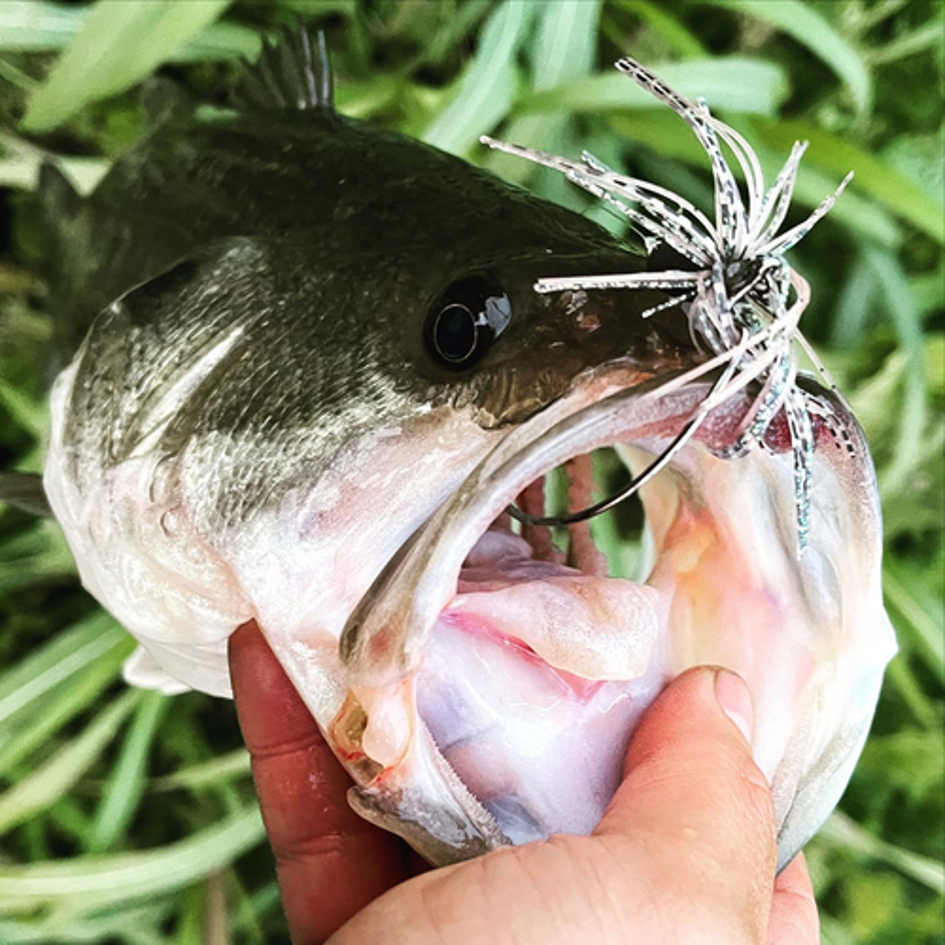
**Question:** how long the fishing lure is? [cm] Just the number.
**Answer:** 8.5

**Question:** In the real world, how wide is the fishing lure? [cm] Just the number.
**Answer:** 5.3

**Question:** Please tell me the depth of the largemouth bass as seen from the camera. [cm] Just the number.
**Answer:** 22.7

